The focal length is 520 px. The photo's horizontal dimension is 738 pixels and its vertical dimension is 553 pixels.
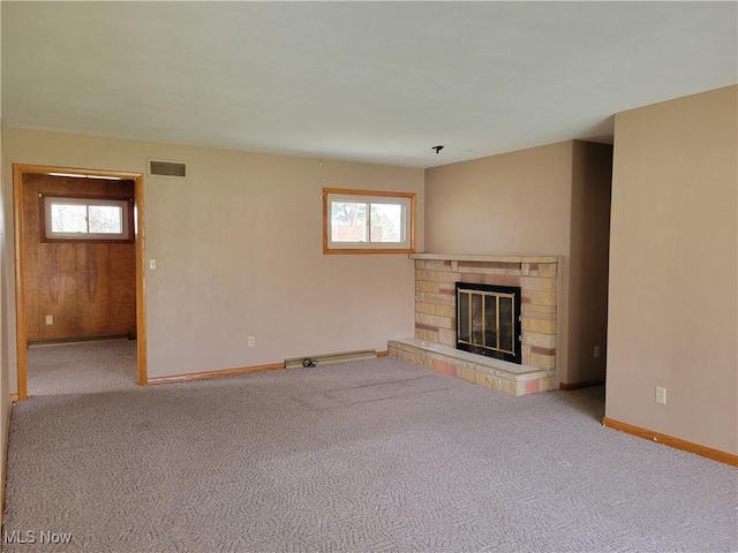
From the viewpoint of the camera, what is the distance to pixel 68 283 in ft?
22.8

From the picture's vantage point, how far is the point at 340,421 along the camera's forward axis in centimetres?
391

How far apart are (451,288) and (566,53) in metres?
3.51

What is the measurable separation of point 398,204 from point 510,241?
1595mm

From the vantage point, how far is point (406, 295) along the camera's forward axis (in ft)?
21.0

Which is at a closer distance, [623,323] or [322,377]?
[623,323]

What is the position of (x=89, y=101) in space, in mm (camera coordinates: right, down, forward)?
(-1843, -1151, 3449)

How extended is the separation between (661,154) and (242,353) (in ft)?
13.4

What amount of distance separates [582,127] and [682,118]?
35.4 inches

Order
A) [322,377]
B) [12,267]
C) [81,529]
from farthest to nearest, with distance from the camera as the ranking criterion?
1. [322,377]
2. [12,267]
3. [81,529]

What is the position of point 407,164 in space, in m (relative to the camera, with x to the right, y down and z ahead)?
(0.45, -1.31, 6.07)

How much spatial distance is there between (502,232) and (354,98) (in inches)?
102

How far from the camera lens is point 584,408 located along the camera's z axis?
13.9 ft

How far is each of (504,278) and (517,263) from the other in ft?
0.71

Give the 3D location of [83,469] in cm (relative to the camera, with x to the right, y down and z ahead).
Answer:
(-165, 112, 303)

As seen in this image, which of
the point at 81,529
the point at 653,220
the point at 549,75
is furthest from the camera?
the point at 653,220

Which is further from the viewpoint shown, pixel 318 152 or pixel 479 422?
pixel 318 152

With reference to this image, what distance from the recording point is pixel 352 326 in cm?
603

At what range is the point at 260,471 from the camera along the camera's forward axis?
302 cm

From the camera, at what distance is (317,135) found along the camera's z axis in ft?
14.6

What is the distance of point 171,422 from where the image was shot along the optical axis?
386cm

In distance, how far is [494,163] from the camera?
5453 millimetres

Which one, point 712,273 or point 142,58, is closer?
point 142,58
